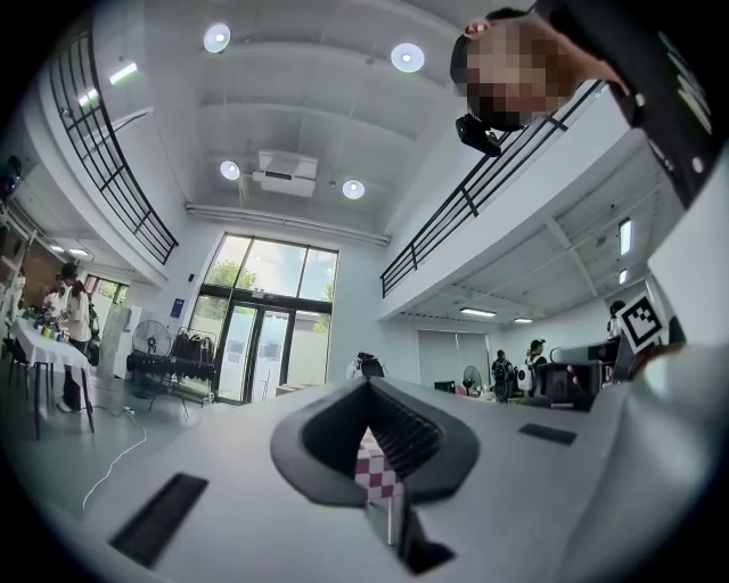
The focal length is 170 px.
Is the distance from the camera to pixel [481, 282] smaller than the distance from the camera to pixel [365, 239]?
yep
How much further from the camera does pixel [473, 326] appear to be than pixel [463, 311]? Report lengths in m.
2.07 m
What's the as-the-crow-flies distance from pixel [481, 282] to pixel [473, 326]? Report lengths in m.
3.24 m
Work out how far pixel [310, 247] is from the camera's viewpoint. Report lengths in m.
4.86 m
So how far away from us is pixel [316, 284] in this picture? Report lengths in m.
4.49 m
